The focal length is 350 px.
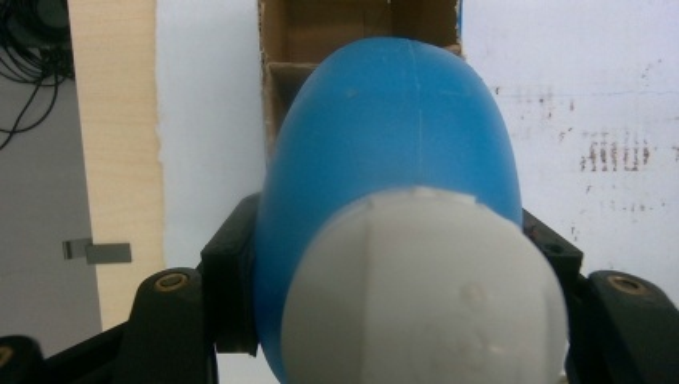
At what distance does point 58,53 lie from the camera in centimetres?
93.8

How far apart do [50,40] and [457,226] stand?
1.248 m

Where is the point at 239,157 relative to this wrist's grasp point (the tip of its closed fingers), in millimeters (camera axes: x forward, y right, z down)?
(227, -108, -42)

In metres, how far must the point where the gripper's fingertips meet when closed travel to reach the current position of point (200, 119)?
0.275

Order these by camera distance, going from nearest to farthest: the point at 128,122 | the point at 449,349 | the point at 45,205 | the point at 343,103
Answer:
the point at 449,349, the point at 343,103, the point at 128,122, the point at 45,205

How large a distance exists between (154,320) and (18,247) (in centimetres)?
131.0

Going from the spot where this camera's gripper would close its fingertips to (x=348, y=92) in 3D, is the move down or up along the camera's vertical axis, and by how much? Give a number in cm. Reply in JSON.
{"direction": "up", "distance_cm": 3.3}

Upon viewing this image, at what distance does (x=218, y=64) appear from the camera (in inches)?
13.00

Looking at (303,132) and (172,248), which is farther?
(172,248)

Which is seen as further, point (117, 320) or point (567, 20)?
point (117, 320)

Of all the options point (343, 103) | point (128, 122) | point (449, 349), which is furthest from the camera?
point (128, 122)

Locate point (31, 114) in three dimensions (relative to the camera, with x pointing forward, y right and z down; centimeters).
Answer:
(96.6, -86.4, -21.9)

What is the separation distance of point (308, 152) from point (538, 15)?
0.360m

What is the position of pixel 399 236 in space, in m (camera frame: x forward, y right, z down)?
(0.066, 0.011, 0.008)

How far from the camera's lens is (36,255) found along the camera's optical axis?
1013mm

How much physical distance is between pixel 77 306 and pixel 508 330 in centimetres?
131.0

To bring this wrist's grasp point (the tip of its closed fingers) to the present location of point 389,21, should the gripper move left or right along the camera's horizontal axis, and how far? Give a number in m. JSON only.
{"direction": "right", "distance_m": 0.037}

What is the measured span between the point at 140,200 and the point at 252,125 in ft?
0.467

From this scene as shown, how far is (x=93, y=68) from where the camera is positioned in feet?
1.112

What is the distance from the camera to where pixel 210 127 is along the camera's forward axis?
0.336m

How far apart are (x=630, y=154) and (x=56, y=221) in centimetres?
130.1

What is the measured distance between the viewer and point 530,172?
0.351m

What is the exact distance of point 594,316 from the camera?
0.075 metres

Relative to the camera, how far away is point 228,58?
330mm

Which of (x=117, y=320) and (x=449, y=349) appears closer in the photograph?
(x=449, y=349)

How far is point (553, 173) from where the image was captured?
352 mm

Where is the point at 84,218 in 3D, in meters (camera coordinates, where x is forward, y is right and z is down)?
(1.000, -0.741, 0.075)
